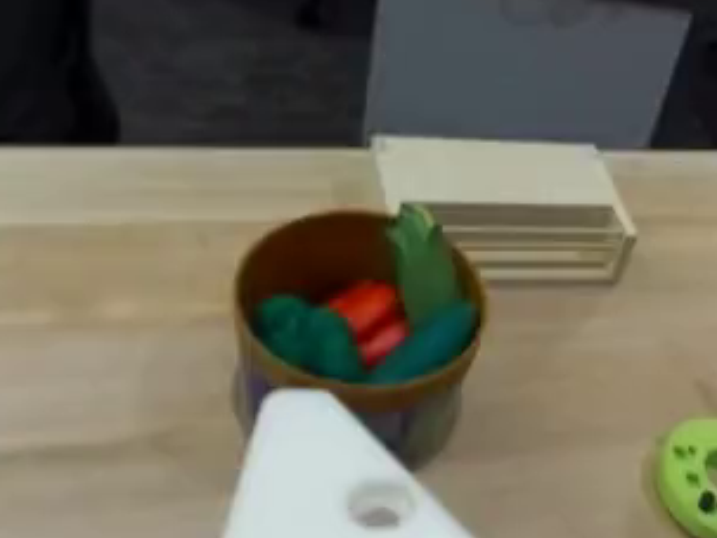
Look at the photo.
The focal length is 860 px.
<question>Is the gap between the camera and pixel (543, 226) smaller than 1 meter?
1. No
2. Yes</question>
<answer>2. Yes</answer>
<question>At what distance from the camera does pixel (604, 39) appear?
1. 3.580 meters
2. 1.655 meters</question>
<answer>2. 1.655 meters</answer>
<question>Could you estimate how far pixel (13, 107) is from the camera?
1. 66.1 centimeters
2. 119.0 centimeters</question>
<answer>2. 119.0 centimeters</answer>
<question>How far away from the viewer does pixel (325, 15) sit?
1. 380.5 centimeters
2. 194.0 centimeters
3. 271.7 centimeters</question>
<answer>3. 271.7 centimeters</answer>
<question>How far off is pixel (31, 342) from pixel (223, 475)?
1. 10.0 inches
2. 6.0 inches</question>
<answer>2. 6.0 inches</answer>
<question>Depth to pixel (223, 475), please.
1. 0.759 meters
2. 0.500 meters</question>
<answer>2. 0.500 meters</answer>
